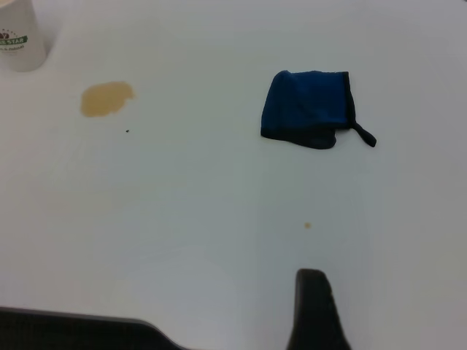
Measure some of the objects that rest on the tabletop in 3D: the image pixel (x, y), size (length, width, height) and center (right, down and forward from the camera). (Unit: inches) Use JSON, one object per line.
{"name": "blue cloth", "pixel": [306, 109], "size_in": [5.7, 5.0, 0.6], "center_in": [4.2, -3.6, 23.9]}

